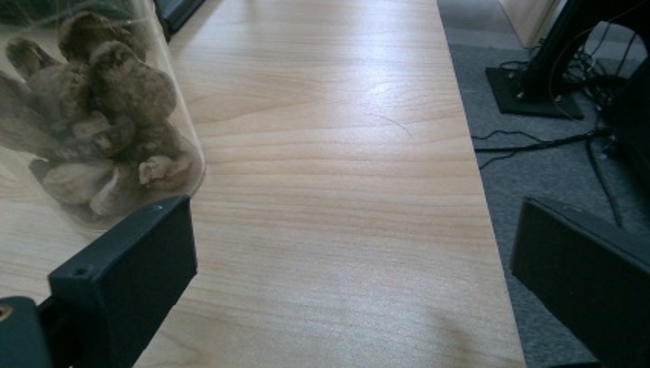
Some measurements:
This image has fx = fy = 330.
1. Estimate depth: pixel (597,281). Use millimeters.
Roughly 68 millimeters.
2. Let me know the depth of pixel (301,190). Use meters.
Roughly 0.147 meters.
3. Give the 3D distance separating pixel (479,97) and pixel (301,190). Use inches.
Roughly 53.8 inches.
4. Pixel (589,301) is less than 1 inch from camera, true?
No.
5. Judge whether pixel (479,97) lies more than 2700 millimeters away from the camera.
No.
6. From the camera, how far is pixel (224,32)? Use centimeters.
Roughly 24.0 centimeters.
